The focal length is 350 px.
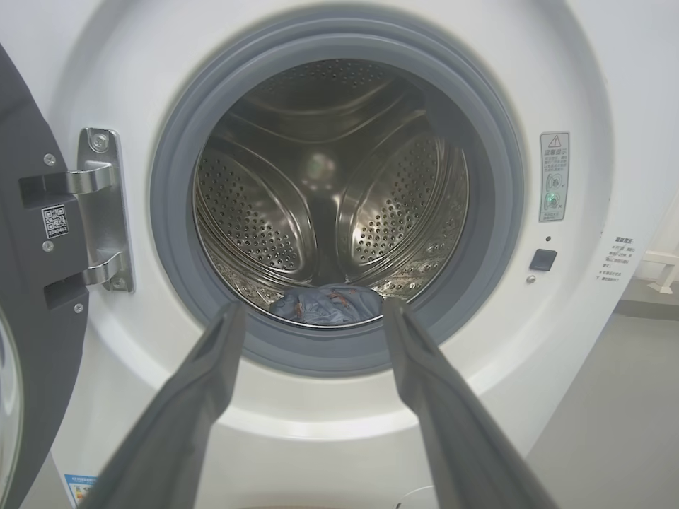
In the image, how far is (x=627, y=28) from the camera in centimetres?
24.1

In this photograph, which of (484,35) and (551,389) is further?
(551,389)

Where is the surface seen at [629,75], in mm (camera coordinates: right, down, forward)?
(221, -136, 255)

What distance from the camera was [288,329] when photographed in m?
0.417

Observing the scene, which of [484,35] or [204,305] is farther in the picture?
[204,305]

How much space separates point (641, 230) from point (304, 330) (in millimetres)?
358

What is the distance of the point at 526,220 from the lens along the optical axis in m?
0.319

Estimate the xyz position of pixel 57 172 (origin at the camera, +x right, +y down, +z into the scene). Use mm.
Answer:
(-180, -53, 205)

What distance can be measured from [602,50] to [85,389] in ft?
1.759

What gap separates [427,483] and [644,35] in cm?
51.5

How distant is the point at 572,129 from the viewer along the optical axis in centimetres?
28.5

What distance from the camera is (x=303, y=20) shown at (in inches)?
8.95

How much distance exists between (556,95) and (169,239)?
13.26 inches

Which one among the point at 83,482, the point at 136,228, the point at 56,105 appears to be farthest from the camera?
the point at 83,482

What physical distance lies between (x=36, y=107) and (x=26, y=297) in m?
0.117

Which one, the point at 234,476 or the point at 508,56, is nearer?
the point at 508,56

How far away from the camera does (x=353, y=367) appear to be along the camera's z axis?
14.82 inches

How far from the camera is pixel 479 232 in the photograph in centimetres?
33.6

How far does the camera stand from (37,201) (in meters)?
0.199

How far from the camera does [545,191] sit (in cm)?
30.8

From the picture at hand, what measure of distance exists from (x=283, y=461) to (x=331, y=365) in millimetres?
140

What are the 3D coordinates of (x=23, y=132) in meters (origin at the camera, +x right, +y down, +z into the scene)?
(-0.178, -0.069, 0.177)

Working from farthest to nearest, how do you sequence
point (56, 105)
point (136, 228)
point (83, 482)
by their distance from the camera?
point (83, 482) > point (136, 228) > point (56, 105)
